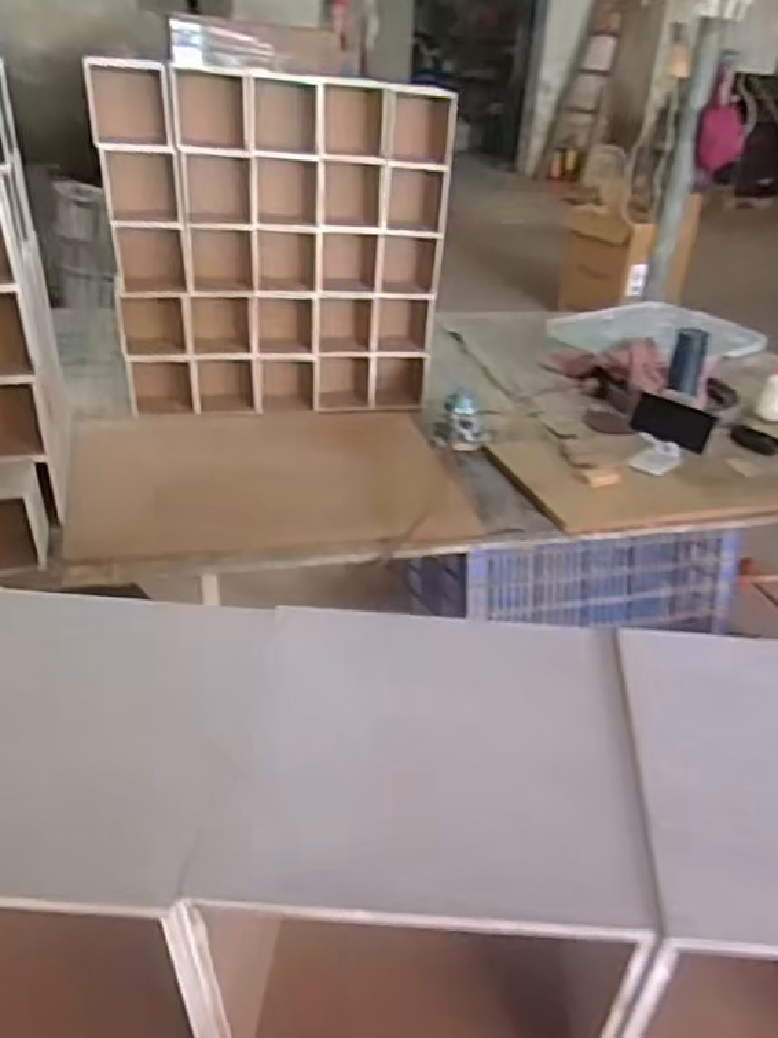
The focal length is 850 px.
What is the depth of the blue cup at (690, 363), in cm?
160.9
